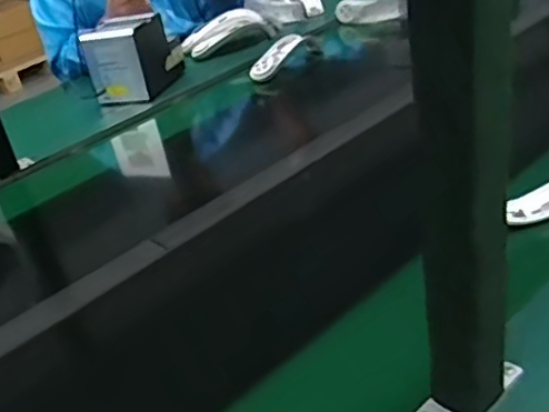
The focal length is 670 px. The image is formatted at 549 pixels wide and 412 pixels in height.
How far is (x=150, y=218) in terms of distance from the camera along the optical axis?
6.322ft

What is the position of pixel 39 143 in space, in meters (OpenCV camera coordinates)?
(-0.573, -0.151, 1.606)

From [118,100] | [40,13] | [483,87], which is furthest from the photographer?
[40,13]

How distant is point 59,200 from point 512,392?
1.45 meters

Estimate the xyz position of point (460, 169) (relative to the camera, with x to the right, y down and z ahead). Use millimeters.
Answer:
(116, -22, 437)

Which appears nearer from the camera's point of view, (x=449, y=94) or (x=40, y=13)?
(x=449, y=94)

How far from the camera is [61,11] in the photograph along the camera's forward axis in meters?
1.64

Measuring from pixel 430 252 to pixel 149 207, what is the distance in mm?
1513

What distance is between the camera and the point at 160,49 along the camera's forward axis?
141.1 cm

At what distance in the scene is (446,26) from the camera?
398mm

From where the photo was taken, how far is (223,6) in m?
2.17

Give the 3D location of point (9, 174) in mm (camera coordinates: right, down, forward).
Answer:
(-476, -56, 1176)

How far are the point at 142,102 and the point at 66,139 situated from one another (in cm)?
33.9

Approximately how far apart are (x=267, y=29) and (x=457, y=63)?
4.125 ft

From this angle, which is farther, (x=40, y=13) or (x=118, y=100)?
(x=40, y=13)

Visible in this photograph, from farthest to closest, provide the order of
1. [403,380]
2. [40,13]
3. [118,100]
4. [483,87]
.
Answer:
[40,13] > [118,100] > [403,380] > [483,87]

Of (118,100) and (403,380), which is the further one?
(118,100)

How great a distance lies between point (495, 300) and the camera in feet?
1.62

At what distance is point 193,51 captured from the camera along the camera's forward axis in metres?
1.61

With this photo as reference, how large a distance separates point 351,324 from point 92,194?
127.1 cm

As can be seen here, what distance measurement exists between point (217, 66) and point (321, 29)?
0.36 m

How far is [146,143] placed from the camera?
4.839 ft

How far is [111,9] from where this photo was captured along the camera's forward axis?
59.23 inches
